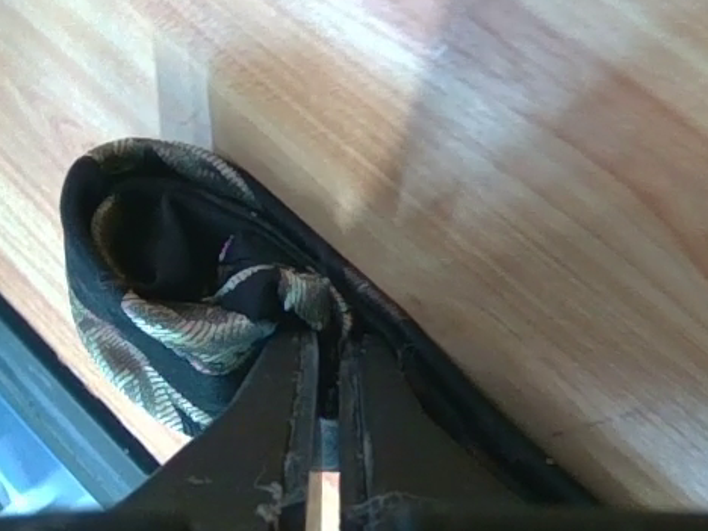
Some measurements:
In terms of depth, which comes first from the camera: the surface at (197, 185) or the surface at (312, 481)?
the surface at (312, 481)
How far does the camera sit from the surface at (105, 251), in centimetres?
14.6 cm
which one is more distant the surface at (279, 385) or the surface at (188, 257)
the surface at (188, 257)
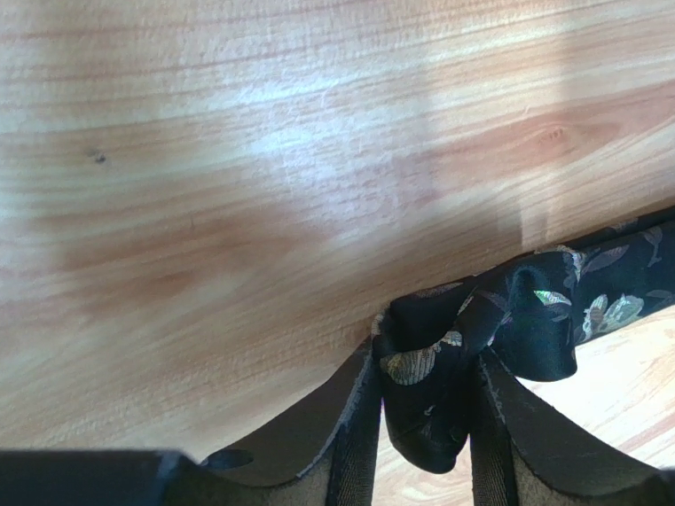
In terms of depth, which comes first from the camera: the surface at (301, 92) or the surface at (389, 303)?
the surface at (301, 92)
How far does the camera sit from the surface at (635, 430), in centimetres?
21.8 cm
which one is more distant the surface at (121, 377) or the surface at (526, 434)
the surface at (121, 377)
